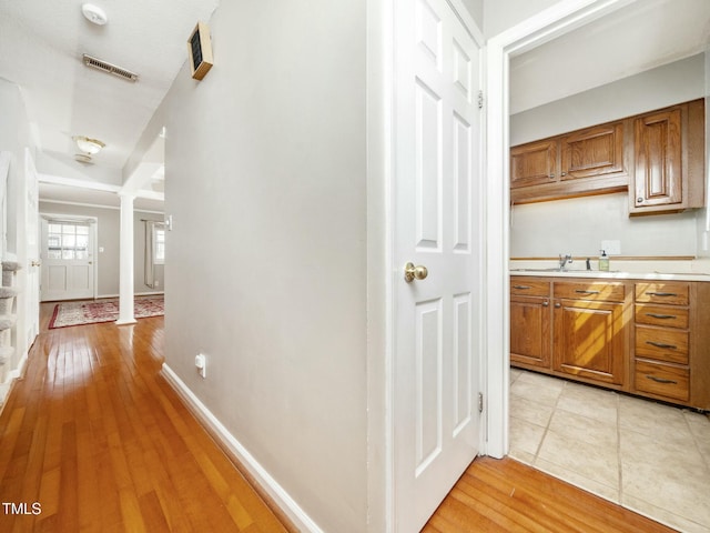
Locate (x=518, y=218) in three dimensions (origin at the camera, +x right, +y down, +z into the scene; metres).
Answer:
(1.74, -0.51, 3.02)

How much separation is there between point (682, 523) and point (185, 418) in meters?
2.37

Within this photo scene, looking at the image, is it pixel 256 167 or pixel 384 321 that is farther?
pixel 256 167

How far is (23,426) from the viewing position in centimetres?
167

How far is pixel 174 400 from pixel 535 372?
2.85 m

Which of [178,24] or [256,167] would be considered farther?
[178,24]

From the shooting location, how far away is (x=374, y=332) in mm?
796

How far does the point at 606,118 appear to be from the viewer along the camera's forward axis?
94.0 inches

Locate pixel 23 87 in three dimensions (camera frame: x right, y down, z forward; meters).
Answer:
(-2.77, -1.50, 2.38)

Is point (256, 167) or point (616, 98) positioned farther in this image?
point (616, 98)

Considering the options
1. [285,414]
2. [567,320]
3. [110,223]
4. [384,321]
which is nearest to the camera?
[384,321]

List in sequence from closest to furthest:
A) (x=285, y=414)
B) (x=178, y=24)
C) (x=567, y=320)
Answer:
(x=285, y=414) < (x=178, y=24) < (x=567, y=320)

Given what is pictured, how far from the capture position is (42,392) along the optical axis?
2115mm

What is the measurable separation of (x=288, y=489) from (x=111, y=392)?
6.10 ft

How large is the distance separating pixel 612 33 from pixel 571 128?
81 centimetres

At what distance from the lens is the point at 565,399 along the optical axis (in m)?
1.98

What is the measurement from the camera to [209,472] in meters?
1.32

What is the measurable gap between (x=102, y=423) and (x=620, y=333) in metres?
3.44

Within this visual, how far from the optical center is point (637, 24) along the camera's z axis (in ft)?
5.79

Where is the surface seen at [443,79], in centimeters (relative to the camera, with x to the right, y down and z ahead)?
(32, -69, 105)

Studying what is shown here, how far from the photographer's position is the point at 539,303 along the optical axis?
2.37m

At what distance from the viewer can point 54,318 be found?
4695mm

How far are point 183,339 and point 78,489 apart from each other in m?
0.95
